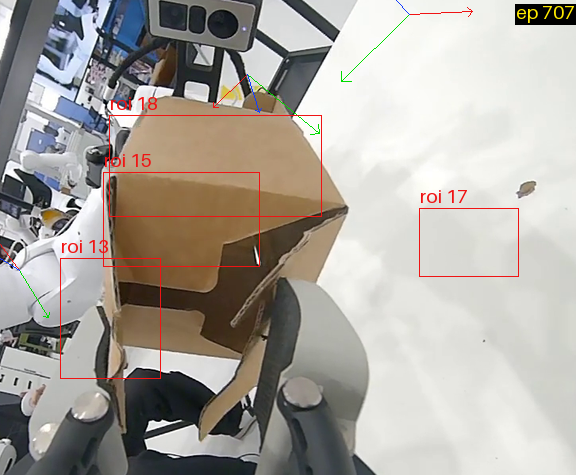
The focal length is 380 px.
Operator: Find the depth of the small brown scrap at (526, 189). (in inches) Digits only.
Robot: 12.6
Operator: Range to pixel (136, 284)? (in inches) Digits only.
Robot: 5.6
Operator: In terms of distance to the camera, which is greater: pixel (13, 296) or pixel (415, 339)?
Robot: pixel (13, 296)
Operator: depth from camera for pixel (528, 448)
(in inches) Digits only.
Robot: 9.7
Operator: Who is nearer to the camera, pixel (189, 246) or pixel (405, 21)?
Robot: pixel (189, 246)
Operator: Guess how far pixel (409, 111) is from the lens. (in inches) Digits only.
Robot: 17.7
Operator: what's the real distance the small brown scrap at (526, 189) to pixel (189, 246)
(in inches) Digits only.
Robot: 11.1
